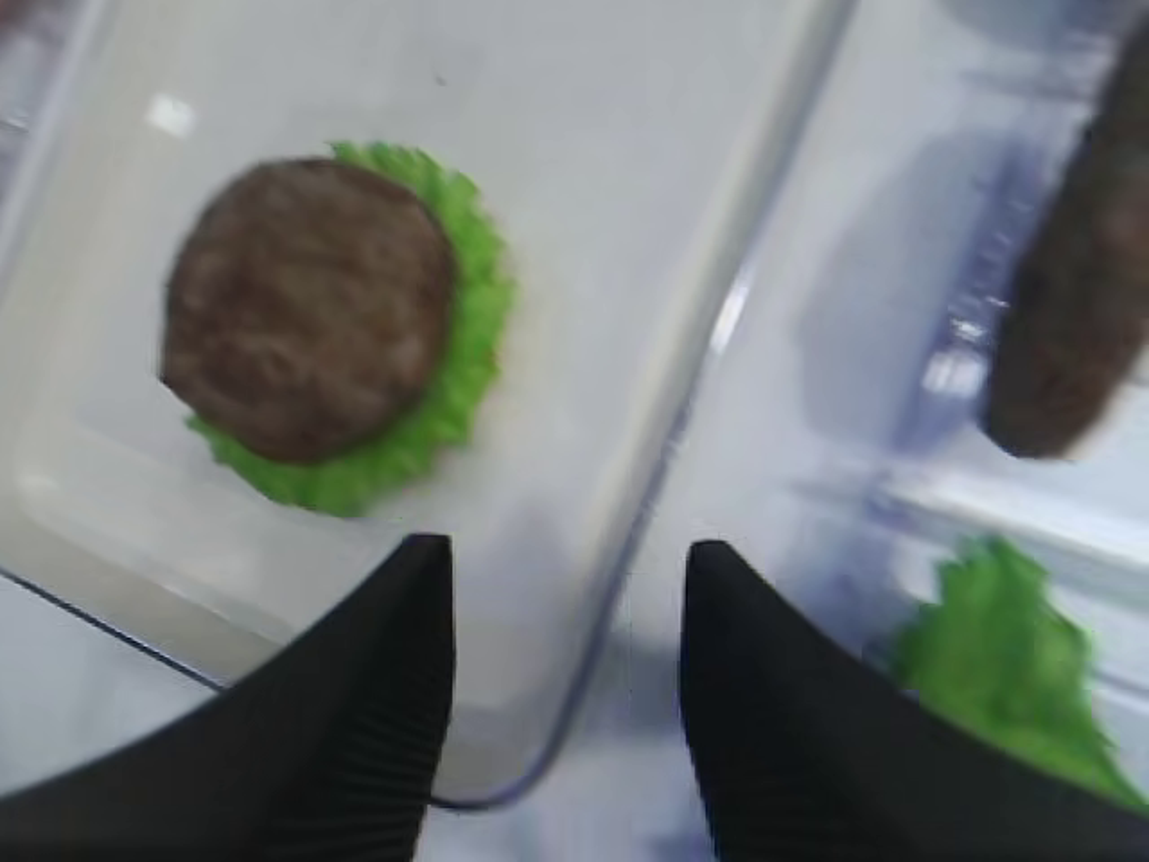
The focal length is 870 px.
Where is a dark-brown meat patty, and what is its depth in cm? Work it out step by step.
Pixel: (313, 279)
Endpoints: (238, 439), (380, 178)
Size in pixels = √((380 - 238)² + (439 - 178)²) = 297 px
Actual size ≈ 8.6 cm
Depth = focal length × actual size / size in pixels = 870 × 8.6 / 297 = 25.2 cm
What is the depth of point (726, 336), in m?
0.25
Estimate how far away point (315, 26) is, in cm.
30.9
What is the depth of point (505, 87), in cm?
28.1
